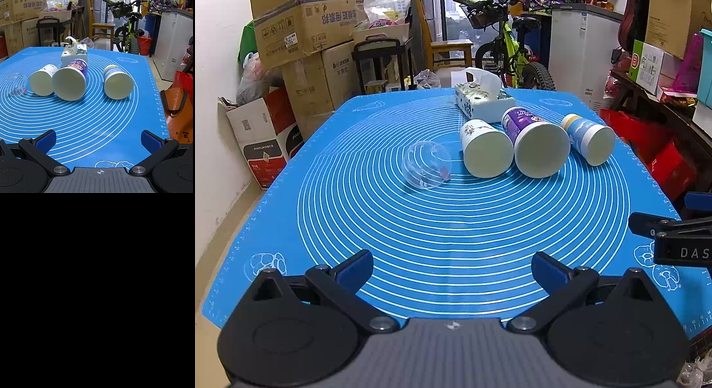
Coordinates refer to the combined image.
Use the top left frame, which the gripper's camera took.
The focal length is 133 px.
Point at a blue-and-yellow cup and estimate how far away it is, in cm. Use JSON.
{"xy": [117, 83], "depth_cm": 29.3}
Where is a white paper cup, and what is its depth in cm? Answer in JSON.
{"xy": [43, 80], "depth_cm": 29.0}
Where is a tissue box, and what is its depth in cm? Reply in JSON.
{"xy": [75, 55], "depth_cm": 41.1}
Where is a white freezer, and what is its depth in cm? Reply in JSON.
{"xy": [175, 43], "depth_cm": 107.9}
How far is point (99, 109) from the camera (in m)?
0.288
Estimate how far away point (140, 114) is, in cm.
28.1
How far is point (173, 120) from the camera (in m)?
0.540
